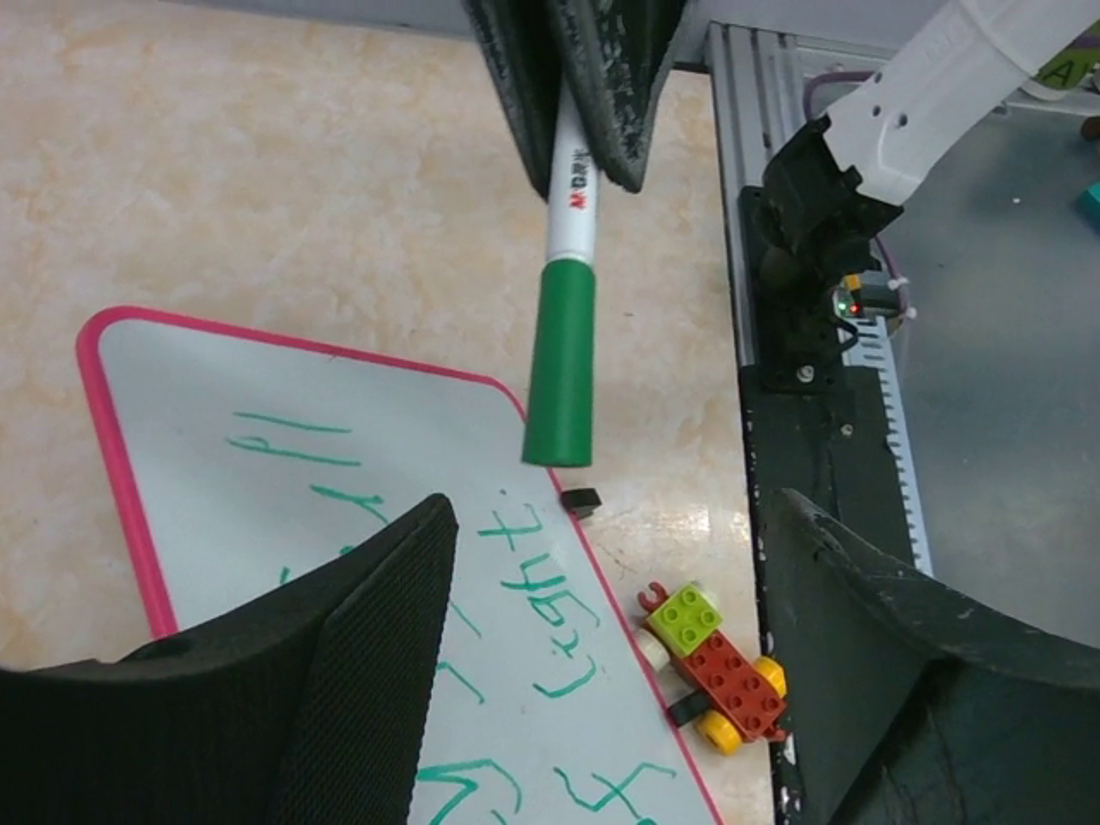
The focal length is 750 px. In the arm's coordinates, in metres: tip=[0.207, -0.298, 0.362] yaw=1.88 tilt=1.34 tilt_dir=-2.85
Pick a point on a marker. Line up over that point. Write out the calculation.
Marker: pixel (562, 361)
Going straight down, the gripper lands at: (551, 676)
Offset right in the picture ≈ -0.012 m
Offset up in the picture ≈ 0.019 m
Picture right, in the arm's axes = (cos(yaw), sin(yaw)) = (cos(1.88), sin(1.88)) = (-0.304, 0.953)
Picture up, in the arm's axes = (-sin(yaw), cos(yaw)) = (-0.953, -0.304)
Move = offset right × picture right + offset up × picture up = -0.012 × (-0.304, 0.953) + 0.019 × (-0.953, -0.304) = (-0.014, -0.017) m
New position = tip + move = (0.207, -0.298) + (-0.014, -0.017) = (0.193, -0.315) m
Length of the move = √((-0.014)² + (-0.017)²) = 0.022 m
Lined up before the move (within 0.02 m)? 0.022 ≥ 0.02, so no
